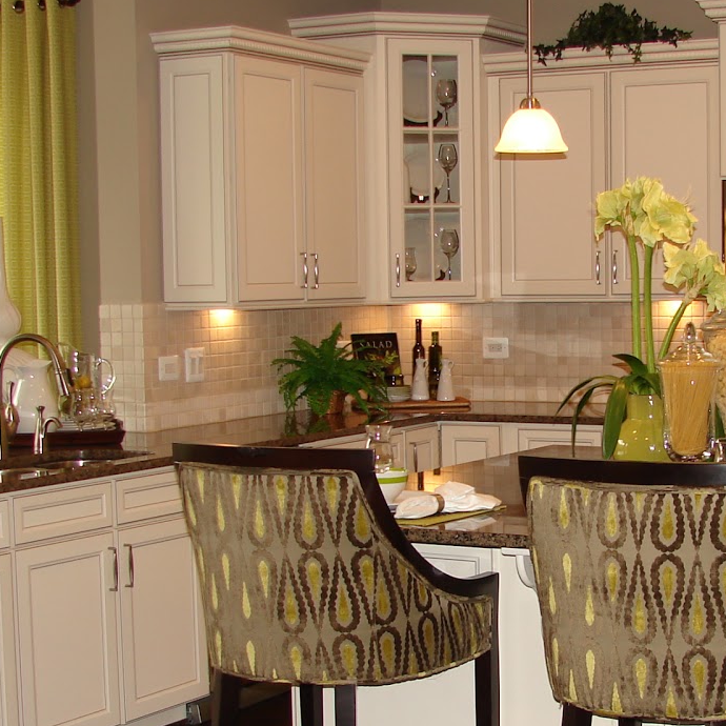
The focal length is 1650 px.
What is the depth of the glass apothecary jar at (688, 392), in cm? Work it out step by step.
Endpoints: (688, 323), (688, 460)
Physical size ≈ 30.6 cm
Apparent size = 460 - 323 = 137 px
Depth = focal length × physical size / apparent size = 1650 × 30.6 / 137 = 368.5 cm
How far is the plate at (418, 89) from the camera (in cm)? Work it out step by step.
Endpoints: (415, 55), (416, 125)
Physical size ≈ 28.0 cm
Apparent size = √((416 - 415)² + (125 - 55)²) = 70 px
Depth = focal length × physical size / apparent size = 1650 × 28.0 / 70 = 660.0 cm
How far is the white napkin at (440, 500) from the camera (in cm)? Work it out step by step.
Endpoints: (392, 511), (500, 499)
Physical size ≈ 24.3 cm
Apparent size = √((500 - 392)² + (511 - 499)²) = 109 px
Depth = focal length × physical size / apparent size = 1650 × 24.3 / 109 = 367.8 cm
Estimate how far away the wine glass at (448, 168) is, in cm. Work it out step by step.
Endpoints: (447, 142), (447, 202)
Physical size ≈ 24.3 cm
Apparent size = 202 - 142 = 60 px
Depth = focal length × physical size / apparent size = 1650 × 24.3 / 60 = 668.2 cm
